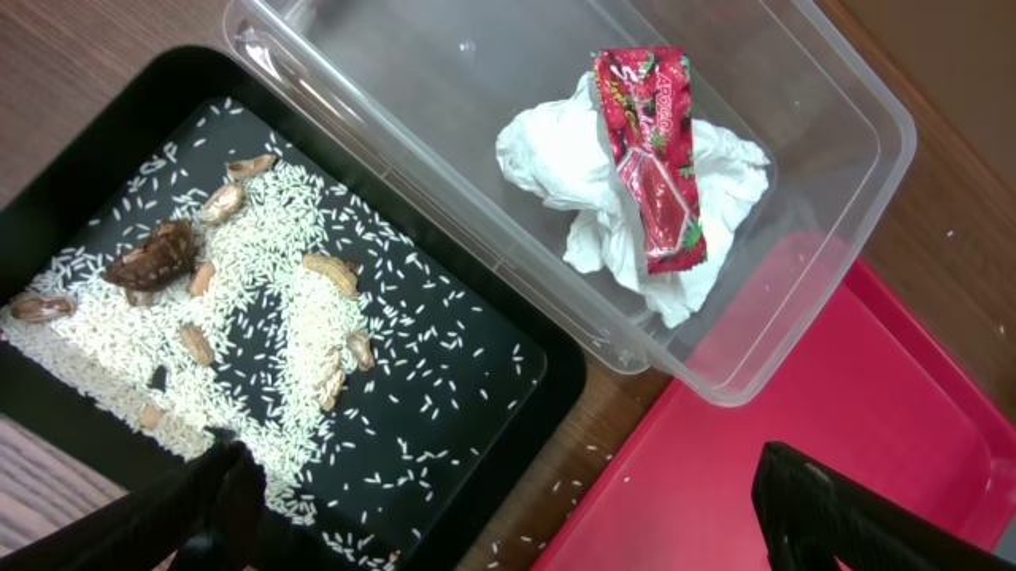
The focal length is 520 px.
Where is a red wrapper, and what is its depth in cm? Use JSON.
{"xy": [643, 80], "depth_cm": 29.5}
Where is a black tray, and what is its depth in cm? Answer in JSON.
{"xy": [188, 81], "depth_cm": 26.3}
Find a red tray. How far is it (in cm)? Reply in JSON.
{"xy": [869, 402], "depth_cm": 38.3}
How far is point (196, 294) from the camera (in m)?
0.274
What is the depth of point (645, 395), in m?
0.341
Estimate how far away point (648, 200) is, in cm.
27.8
